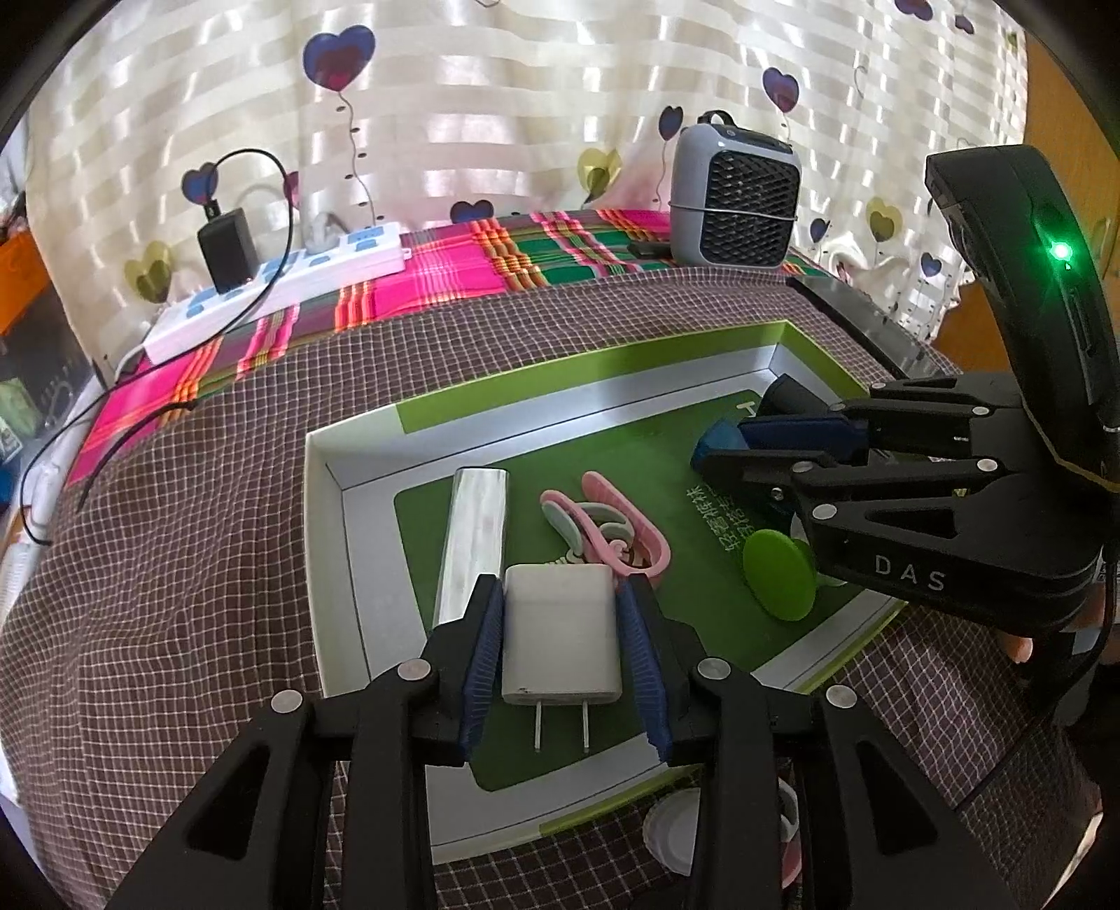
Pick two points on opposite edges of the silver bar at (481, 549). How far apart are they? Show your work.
Real span ≈ 2.0 cm
Edge pixels: (444, 544), (503, 553)
Span in the image = sqrt((503 - 444)^2 + (553 - 544)^2) = 60 px
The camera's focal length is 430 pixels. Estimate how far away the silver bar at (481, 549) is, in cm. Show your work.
Depth = focal length * real span / span in the image = 430 * 2.0 / 60 = 14.3 cm
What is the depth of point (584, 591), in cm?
12.0
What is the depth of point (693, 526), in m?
0.158
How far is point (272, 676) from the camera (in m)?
0.114
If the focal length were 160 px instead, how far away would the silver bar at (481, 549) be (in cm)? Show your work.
Depth = focal length * real span / span in the image = 160 * 2.0 / 60 = 5.3 cm
